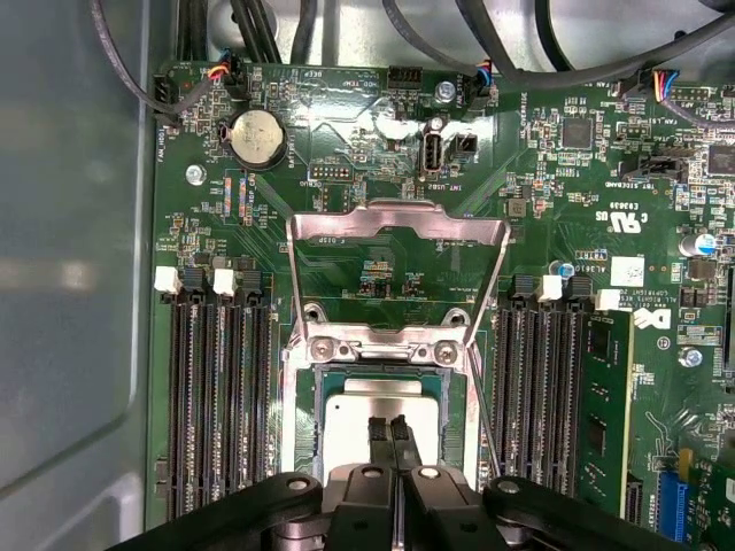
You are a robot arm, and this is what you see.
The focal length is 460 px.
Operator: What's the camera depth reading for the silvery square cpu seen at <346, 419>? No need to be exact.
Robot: 17 cm
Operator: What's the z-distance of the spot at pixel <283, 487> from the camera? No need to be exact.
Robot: 10 cm
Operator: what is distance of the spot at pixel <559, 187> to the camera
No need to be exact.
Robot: 18 cm
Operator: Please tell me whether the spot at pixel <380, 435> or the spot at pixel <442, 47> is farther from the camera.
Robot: The spot at pixel <442, 47>
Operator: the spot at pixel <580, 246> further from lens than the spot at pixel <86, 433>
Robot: Yes
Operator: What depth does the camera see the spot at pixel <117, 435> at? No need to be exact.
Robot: 16 cm
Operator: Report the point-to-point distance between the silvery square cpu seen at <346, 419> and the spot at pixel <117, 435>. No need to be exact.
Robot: 8 cm
